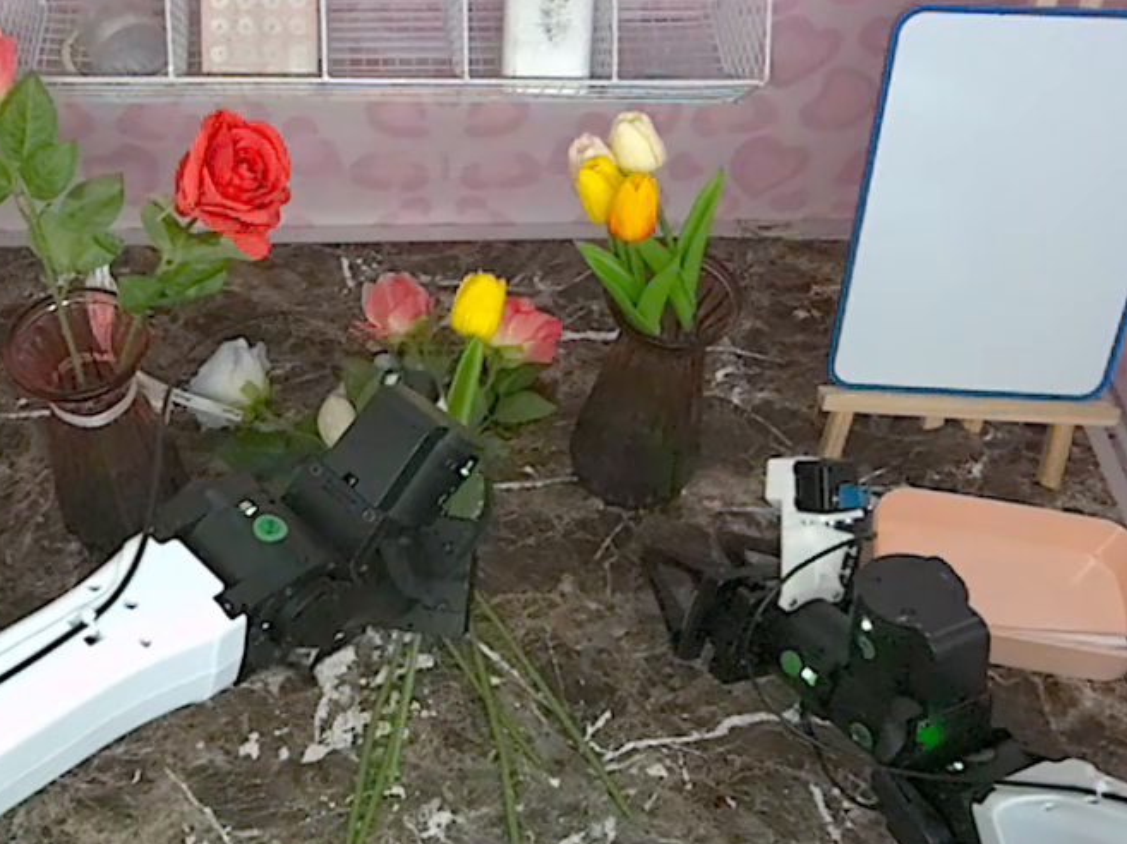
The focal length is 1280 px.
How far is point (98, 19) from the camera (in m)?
0.964
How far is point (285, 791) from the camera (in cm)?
89.4
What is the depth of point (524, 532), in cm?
102.6
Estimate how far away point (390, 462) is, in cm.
60.5
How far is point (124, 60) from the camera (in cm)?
98.3
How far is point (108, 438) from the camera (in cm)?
92.1
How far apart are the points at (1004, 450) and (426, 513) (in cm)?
66.8
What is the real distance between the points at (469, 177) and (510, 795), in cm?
58.3
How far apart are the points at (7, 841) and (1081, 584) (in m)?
0.805
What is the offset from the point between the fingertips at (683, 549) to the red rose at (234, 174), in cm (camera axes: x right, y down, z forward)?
-29.2, -23.9, -14.3
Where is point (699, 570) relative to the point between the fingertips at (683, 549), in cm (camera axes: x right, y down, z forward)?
-1.0, -0.1, -8.3
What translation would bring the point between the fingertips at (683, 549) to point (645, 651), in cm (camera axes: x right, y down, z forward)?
-1.0, 8.8, 7.6
